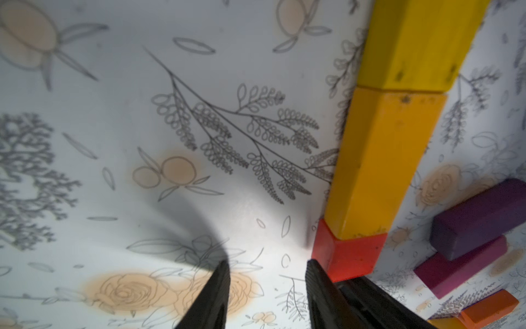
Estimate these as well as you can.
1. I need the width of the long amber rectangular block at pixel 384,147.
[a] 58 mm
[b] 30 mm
b
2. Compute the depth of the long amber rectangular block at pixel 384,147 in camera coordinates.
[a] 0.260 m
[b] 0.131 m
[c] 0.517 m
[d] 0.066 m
d
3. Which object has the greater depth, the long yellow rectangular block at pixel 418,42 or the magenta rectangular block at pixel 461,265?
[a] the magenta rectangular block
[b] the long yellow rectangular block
a
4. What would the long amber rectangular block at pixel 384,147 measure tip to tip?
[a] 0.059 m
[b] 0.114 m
a
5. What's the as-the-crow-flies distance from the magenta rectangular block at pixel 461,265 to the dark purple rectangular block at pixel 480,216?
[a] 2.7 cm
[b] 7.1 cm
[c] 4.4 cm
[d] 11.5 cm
c
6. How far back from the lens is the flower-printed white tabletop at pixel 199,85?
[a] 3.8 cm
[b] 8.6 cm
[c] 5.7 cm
c
